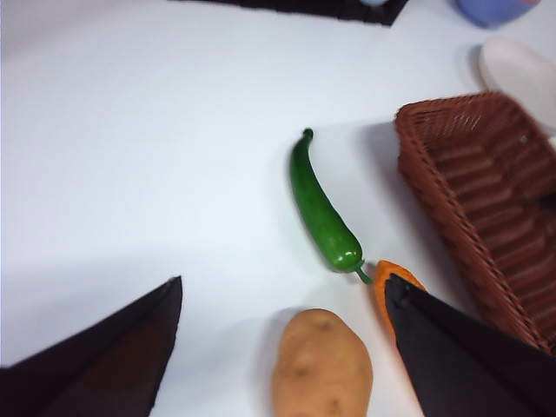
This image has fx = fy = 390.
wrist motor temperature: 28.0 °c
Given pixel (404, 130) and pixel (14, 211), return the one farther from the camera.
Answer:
Pixel (404, 130).
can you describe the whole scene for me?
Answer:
a green chili pepper, an orange carrot and a brown potato are lying on a white surface, with a brown woven basket on the right. two dark gripper fingers reach in from the bottom corners. a black object is cut off at the top edge, and there are blue and white items in the top right corner.
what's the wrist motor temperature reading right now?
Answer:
the wrist motor temperature is 28.0 °c.
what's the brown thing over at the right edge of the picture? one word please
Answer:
basket
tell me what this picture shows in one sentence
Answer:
a robot gripper's view of a few vegetables on a white surface beside a brown woven basket.
